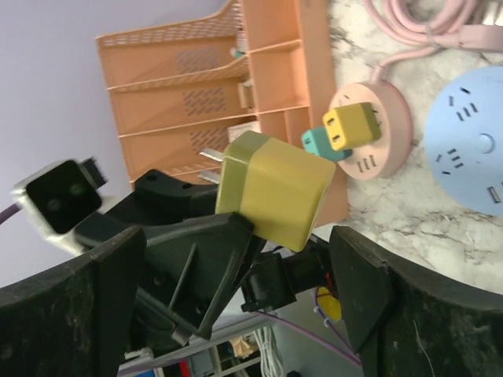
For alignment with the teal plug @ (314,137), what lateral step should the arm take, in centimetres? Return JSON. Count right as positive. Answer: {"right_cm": 7.7}
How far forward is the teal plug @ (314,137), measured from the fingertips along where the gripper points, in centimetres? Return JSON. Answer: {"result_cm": 20.7}
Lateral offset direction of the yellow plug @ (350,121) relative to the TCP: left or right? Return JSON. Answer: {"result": "right"}
